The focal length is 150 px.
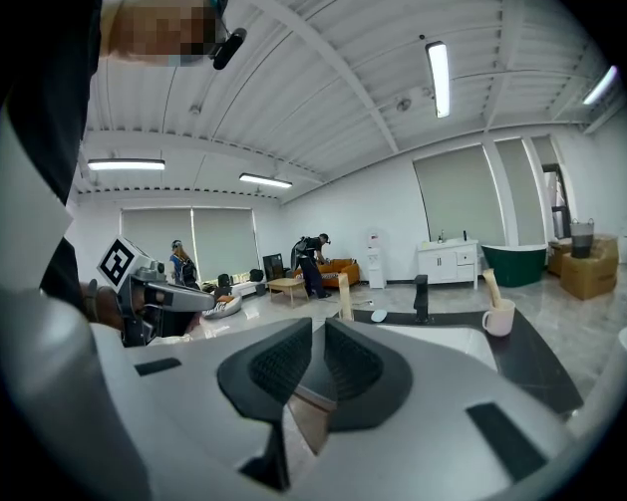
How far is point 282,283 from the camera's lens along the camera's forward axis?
316.1 centimetres

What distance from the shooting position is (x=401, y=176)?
2650 millimetres

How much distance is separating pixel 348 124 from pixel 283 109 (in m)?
0.958

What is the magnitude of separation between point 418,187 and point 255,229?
14.496 feet

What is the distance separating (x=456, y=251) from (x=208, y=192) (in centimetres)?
549.9

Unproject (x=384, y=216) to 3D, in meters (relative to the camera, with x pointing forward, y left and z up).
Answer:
(3.008, -1.530, 0.731)

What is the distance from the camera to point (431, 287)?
2271 millimetres

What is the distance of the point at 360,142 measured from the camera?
2.386 meters

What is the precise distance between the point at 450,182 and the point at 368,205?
177.8cm

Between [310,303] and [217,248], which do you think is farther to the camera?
[217,248]

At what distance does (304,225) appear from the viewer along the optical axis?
4508 millimetres

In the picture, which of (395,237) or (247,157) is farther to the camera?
(395,237)

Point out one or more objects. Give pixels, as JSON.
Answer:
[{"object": "mug", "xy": [498, 320]}]

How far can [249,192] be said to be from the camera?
4.068m

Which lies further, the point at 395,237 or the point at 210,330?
the point at 395,237

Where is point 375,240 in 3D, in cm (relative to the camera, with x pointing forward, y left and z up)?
(295.4, -127.7, 20.3)

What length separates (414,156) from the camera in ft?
7.865

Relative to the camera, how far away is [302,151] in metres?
2.408
